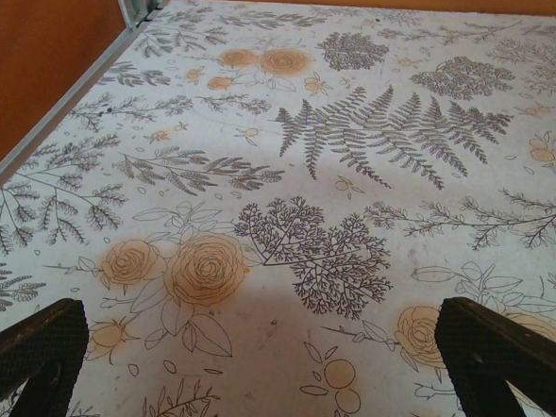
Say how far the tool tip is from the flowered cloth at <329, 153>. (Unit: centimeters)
15 centimeters
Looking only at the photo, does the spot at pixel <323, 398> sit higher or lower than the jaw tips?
lower
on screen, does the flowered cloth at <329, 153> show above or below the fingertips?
above
